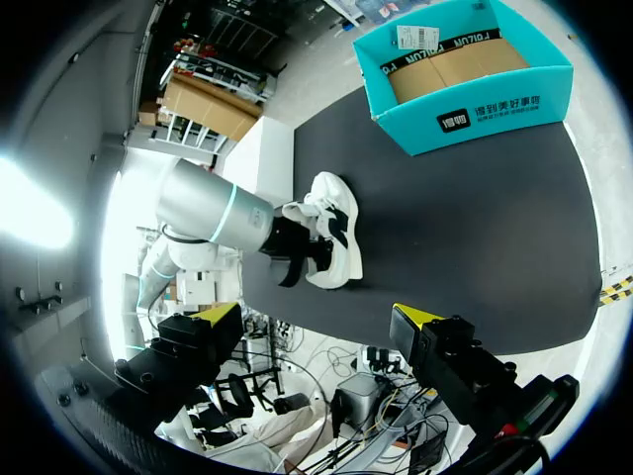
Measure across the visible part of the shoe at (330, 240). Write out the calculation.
Real size ≈ 24.4 cm
Edge pixels: (311, 186), (346, 281)
Size in pixels = √((346 − 311)² + (281 − 186)²) = 101 px
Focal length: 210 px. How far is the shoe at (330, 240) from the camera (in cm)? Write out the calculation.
Distance from the camera = focal length × real size / size in pixels = 210 × 24.4 / 101 = 50.7 cm
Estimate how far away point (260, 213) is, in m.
0.308
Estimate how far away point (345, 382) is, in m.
0.992
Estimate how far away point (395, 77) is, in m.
0.418
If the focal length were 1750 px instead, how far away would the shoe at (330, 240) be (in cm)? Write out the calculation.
Distance from the camera = focal length × real size / size in pixels = 1750 × 24.4 / 101 = 422.8 cm
